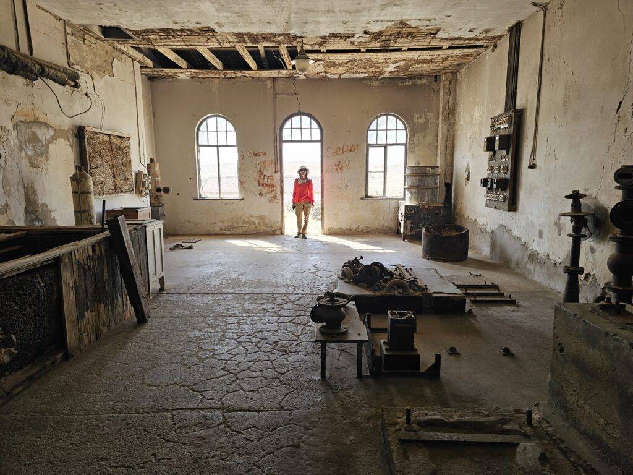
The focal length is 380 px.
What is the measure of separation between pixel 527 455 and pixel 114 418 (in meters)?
2.48

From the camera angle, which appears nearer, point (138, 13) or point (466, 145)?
point (138, 13)

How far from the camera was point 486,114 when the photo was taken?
7562mm

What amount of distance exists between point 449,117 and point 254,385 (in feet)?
28.6

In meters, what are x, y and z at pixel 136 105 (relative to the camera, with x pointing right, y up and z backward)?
(-3.98, 2.92, -8.52)

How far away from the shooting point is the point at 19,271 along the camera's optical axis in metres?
2.93

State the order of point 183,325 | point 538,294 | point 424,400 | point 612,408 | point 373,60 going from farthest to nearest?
point 373,60 > point 538,294 > point 183,325 > point 424,400 > point 612,408

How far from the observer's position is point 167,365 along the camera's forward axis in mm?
3285

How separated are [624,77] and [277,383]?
465 cm

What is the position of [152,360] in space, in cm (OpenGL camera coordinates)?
(-143, -108, -337)

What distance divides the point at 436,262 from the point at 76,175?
6264mm

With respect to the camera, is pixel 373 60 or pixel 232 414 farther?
pixel 373 60

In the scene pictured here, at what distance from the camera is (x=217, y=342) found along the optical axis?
12.1 ft

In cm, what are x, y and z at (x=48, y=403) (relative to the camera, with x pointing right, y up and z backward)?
(-191, -118, -274)

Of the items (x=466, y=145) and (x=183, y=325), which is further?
(x=466, y=145)

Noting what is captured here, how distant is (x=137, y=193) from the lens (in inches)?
333

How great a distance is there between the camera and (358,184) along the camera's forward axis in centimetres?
1021

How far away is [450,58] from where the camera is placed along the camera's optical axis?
822 centimetres

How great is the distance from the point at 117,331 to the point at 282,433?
246cm

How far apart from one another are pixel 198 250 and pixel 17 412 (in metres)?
5.65

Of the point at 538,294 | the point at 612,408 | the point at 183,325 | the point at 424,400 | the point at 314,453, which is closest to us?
the point at 612,408

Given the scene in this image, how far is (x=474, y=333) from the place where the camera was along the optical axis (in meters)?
3.94

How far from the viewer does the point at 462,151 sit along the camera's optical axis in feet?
29.5
